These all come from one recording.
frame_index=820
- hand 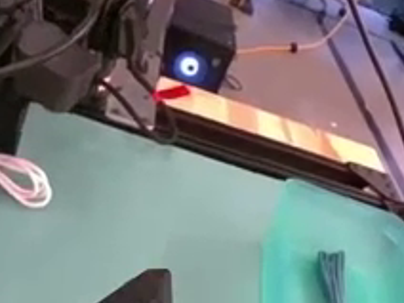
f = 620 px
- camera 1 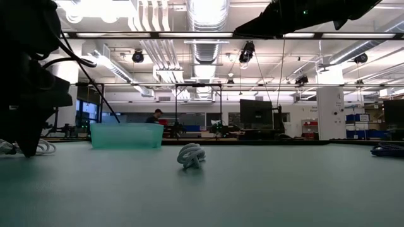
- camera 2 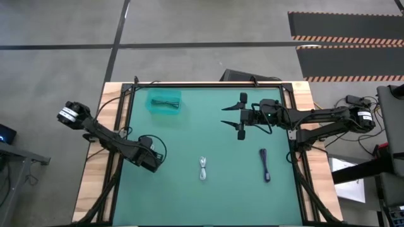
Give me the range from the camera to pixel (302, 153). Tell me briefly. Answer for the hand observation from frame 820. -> Estimated at 28.4 in.
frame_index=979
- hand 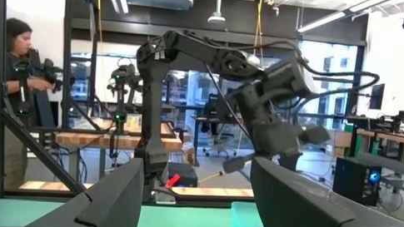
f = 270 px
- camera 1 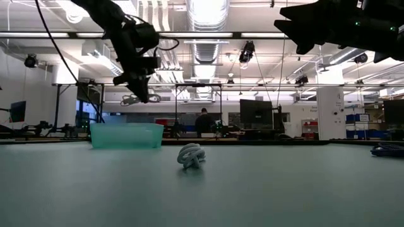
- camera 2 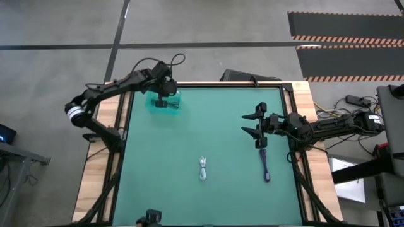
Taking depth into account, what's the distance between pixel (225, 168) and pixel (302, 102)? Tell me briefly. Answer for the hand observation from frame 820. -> It comes to 98.2 in.
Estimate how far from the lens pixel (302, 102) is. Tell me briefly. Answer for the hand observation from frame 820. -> Close to 121.3 in.
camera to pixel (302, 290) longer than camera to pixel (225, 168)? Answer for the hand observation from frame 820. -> Nope.
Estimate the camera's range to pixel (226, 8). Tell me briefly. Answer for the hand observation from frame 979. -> Looks like 178.6 in.
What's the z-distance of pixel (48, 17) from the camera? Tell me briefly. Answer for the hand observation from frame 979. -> The depth is 109.3 in.
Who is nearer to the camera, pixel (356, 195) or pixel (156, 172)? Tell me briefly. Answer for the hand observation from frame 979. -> I'd say pixel (156, 172).
